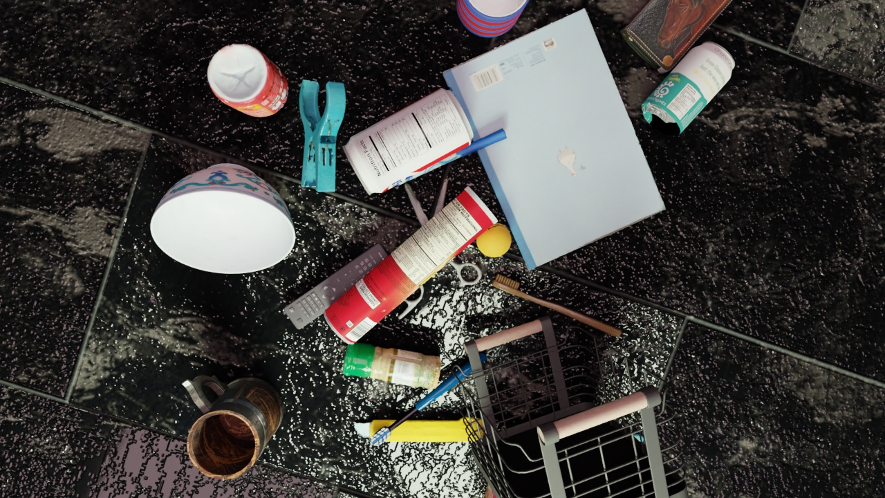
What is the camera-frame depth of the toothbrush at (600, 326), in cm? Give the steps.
Opposite edges: (494, 279), (622, 333)
Physical size across the view ~ 16.5 cm
Size in pixels = sqrt((622 - 494)**2 + (333 - 279)**2) = 139 px
Focal length ~ 630 px
Distance from the camera = focal length * physical size / size in pixels = 630 * 16.5 / 139 = 74.8 cm
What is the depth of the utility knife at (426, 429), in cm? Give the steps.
Opposite edges: (357, 431), (482, 430)
Physical size across the view ~ 15.0 cm
Size in pixels = sqrt((482 - 357)**2 + (431 - 430)**2) = 125 px
Distance from the camera = focal length * physical size / size in pixels = 630 * 15.0 / 125 = 75.6 cm
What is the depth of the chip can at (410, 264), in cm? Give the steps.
Opposite edges: (333, 331), (483, 203)
Physical size across the view ~ 22.1 cm
Size in pixels = sqrt((483 - 333)**2 + (331 - 203)**2) = 197 px
Distance from the camera = focal length * physical size / size in pixels = 630 * 22.1 / 197 = 70.7 cm
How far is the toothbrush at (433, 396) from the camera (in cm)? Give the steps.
Opposite edges: (371, 444), (485, 355)
Physical size across the view ~ 17.0 cm
Size in pixels = sqrt((485 - 371)**2 + (444 - 355)**2) = 145 px
Distance from the camera = focal length * physical size / size in pixels = 630 * 17.0 / 145 = 73.9 cm
